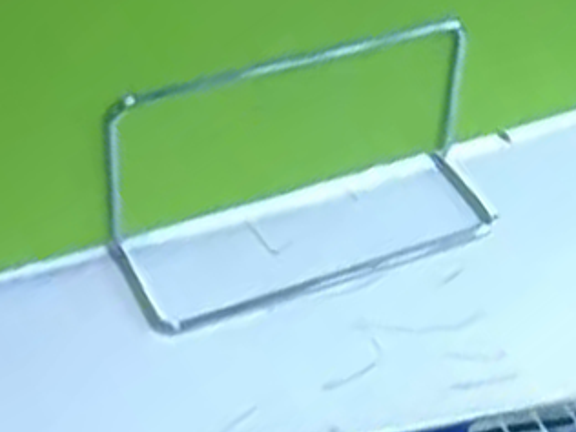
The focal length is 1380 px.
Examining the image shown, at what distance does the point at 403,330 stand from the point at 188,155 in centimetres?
10.6

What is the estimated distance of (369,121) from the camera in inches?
21.92

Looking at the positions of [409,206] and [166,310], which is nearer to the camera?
[166,310]

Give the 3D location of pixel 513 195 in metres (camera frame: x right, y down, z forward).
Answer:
(0.095, -0.008, 0.578)

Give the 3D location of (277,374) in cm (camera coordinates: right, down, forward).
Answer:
(-0.3, 5.7, 50.5)

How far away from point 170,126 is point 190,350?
0.083m

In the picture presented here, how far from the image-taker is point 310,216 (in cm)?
56.8

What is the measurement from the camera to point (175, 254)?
1.791 ft

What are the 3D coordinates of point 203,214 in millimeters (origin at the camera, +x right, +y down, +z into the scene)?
(-34, -1, 558)

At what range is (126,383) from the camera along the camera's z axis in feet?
1.622

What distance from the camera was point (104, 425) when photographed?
1.579 feet

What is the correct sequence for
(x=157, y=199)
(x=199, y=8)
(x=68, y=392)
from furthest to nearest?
(x=199, y=8) > (x=157, y=199) > (x=68, y=392)

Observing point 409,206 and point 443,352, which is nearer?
point 443,352

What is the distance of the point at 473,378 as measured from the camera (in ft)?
1.661

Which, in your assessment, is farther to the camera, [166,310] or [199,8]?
[199,8]

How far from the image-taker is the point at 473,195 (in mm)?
579

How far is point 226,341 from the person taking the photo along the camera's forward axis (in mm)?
518

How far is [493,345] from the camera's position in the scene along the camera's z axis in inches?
20.45

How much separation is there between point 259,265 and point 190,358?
5.2 centimetres

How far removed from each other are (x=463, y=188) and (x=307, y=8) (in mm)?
150

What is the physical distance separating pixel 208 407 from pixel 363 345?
0.209 feet

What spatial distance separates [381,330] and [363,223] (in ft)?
0.193

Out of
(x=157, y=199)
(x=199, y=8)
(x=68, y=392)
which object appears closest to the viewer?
(x=68, y=392)
